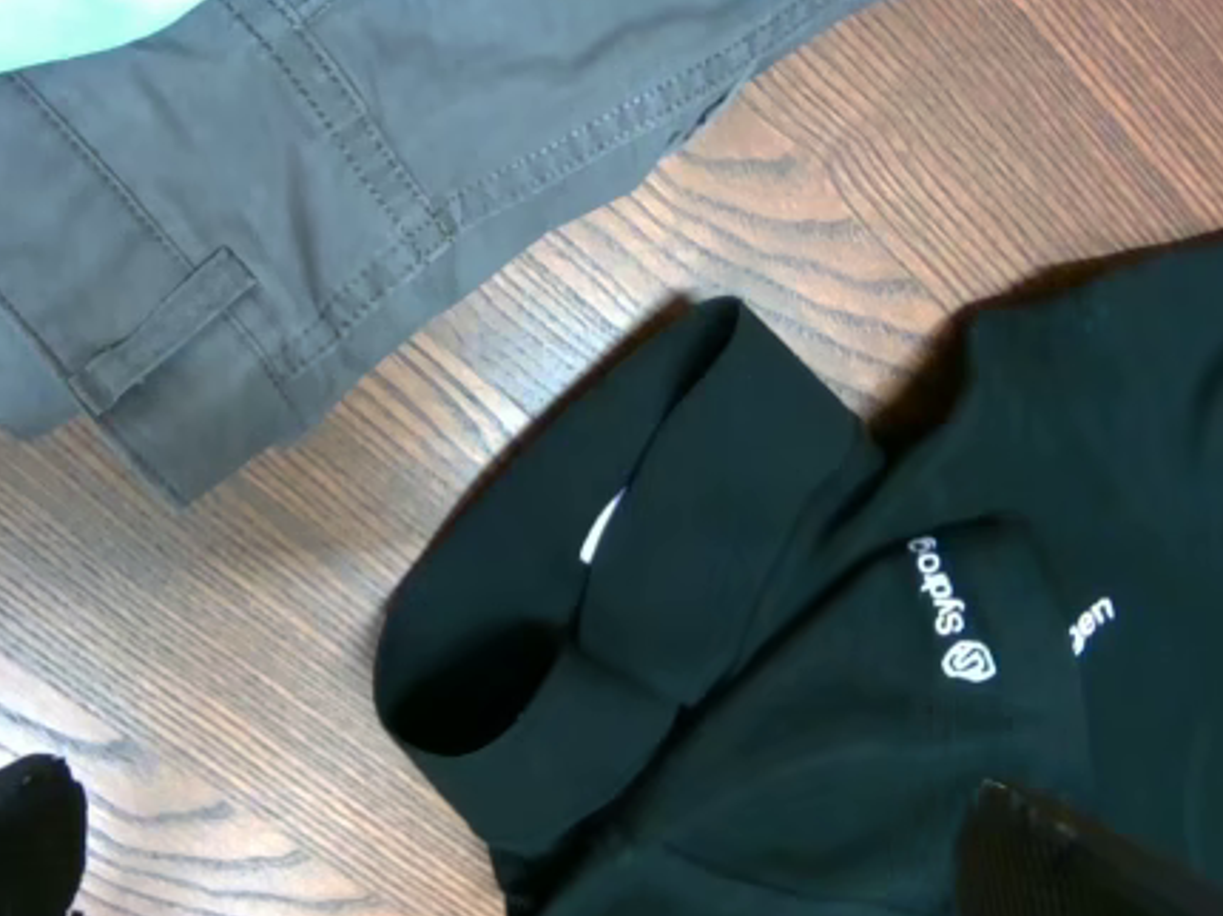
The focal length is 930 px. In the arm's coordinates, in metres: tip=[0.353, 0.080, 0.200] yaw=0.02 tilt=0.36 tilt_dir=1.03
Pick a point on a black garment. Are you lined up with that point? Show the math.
Black garment: pixel (1039, 604)
Where the gripper would land: (397, 488)
Offset right in the picture ~ 0.221 m
Offset up in the picture ~ -0.041 m
Picture right, in the arm's axes = (cos(yaw), sin(yaw)) = (cos(0.02), sin(0.02)) = (1.000, 0.020)
Picture up, in the arm's axes = (-sin(yaw), cos(yaw)) = (-0.020, 1.000)
Move = offset right * picture right + offset up * picture up = 0.221 * (1.000, 0.020) + (-0.041) * (-0.020, 1.000) = (0.222, -0.037) m
Target = tip + move = (0.353, 0.080) + (0.222, -0.037) = (0.575, 0.043) m
Length of the move = sqrt(0.222**2 + (-0.037)**2) = 0.225 m
Lined up (within 0.02 m)? 0.225 >= 0.02, so no
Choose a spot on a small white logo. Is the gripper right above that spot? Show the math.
Small white logo: pixel (968, 664)
Where the gripper would land: (397, 488)
Offset right in the picture ~ 0.189 m
Offset up in the picture ~ -0.059 m
Picture right, in the arm's axes = (cos(yaw), sin(yaw)) = (cos(0.02), sin(0.02)) = (1.000, 0.020)
Picture up, in the arm's axes = (-sin(yaw), cos(yaw)) = (-0.020, 1.000)
Move = offset right * picture right + offset up * picture up = 0.189 * (1.000, 0.020) + (-0.059) * (-0.020, 1.000) = (0.190, -0.055) m
Target = tip + move = (0.353, 0.080) + (0.190, -0.055) = (0.543, 0.025) m
Length of the move = sqrt(0.190**2 + (-0.055)**2) = 0.198 m
Lined up (within 0.02 m)? 0.198 >= 0.02, so no
